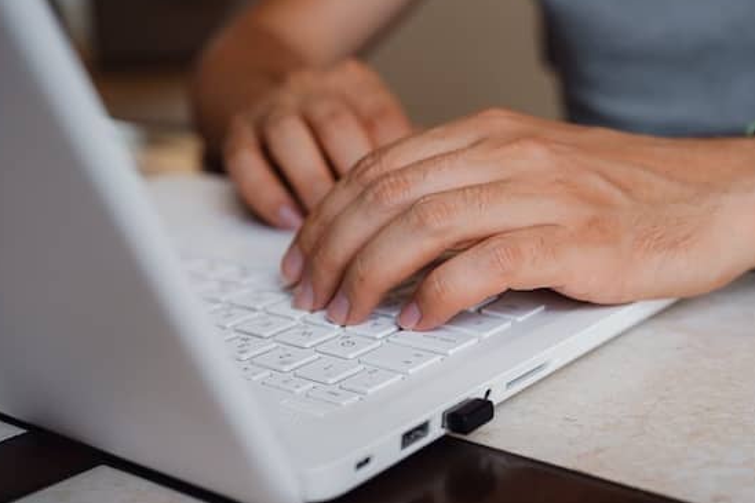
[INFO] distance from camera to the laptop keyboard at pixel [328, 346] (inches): 20.2
